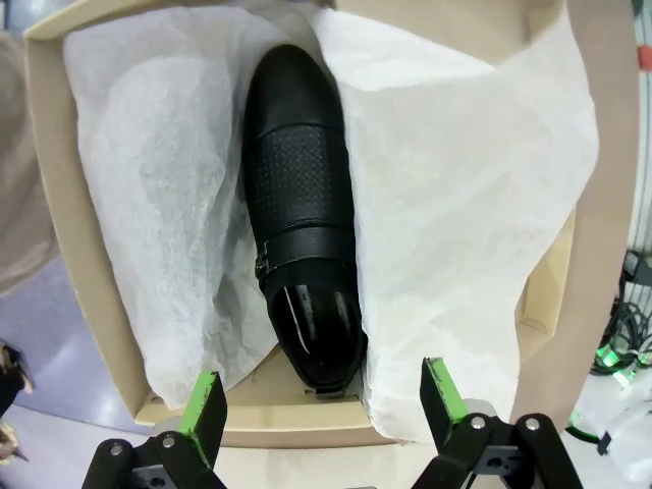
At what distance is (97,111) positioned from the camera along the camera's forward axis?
0.745ft

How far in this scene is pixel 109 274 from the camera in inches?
11.23

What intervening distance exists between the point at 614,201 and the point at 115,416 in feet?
7.70

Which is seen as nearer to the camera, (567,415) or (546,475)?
(546,475)

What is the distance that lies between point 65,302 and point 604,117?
6.478 feet

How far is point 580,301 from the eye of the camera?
368mm

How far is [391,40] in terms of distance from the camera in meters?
0.18

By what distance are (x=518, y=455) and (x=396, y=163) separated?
0.16 metres

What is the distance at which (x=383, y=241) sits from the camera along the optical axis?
0.701ft

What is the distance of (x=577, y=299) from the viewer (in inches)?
14.42

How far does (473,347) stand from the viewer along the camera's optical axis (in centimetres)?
25.2

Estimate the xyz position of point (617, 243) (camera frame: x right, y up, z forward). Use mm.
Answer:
(346, 10, 341)

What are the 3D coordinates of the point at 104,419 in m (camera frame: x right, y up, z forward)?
(-1.330, -1.001, 1.785)

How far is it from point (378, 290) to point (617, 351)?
0.59 metres

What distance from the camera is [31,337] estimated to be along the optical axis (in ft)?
5.11

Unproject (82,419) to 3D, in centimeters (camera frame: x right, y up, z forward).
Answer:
(-153.6, -105.0, 180.4)

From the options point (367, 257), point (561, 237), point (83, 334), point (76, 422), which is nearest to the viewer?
point (367, 257)

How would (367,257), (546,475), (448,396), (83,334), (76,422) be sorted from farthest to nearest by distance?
(76,422), (83,334), (367,257), (448,396), (546,475)

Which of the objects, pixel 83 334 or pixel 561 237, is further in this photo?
pixel 83 334

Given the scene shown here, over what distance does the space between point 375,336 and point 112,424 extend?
2263mm

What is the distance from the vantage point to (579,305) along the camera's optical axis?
1.212 ft

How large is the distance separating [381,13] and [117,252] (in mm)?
294

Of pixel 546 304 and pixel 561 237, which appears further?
pixel 546 304
